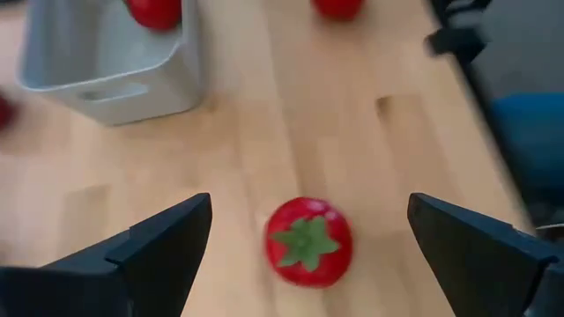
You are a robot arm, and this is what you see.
What movement along the gripper's own three axes takes its tips to the white basket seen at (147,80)? Measure in centimetres. Round it. Leave out the unit. Positive means right and down and forward. -> -13, -4, 15
Looking at the image, how far left or right of the fingertips is the tomato seen at (157,13)? Measure in centimetres. Round it. Leave out the unit. Count right as positive. -> -15
Up or down from the gripper's aim in the wrist cam: how far to the tomato seen at (157,13)? Measure in centimetres. Round it. Leave out the unit. Use signs: + is down. -> -10
How much farther forward along the gripper's pointing direction is the tomato seen at (157,13) than the fingertips? Measure in centimetres. Round it. Leave out the unit. -> 24
